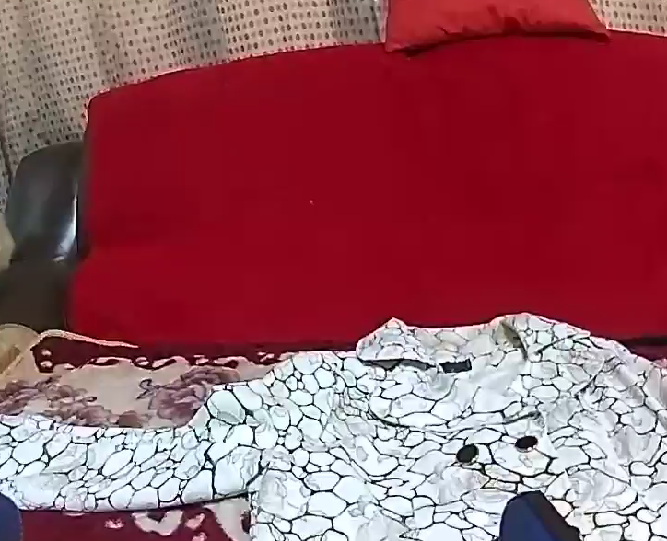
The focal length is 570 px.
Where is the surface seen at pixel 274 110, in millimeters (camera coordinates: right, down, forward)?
(-103, -295, 1008)

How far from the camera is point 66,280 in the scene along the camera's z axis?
3.418ft

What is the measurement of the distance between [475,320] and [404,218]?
20.5cm

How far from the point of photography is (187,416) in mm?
647

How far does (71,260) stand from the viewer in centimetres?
109.4

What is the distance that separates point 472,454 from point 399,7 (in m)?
0.858

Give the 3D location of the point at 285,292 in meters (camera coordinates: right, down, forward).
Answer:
(-0.077, 0.035, 0.900)

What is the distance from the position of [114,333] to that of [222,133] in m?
0.418

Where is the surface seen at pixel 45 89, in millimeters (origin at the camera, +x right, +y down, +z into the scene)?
(-721, -489, 1273)

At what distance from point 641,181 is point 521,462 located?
568mm

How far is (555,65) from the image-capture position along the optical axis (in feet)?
2.948

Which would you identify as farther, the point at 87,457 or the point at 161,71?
the point at 161,71

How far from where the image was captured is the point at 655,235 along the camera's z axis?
792 millimetres

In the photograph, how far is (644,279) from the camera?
2.560 ft

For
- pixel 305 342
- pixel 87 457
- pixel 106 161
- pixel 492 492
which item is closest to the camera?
pixel 492 492

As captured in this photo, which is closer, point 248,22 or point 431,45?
point 431,45

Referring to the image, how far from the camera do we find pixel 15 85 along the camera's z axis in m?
1.268

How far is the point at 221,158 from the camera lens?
1012 millimetres

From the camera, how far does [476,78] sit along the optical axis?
3.064 ft

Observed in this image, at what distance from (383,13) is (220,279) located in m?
0.710

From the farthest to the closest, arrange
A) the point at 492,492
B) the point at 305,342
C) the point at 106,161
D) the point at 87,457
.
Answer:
1. the point at 106,161
2. the point at 305,342
3. the point at 87,457
4. the point at 492,492

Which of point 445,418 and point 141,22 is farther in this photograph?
point 141,22

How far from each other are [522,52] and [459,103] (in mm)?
160
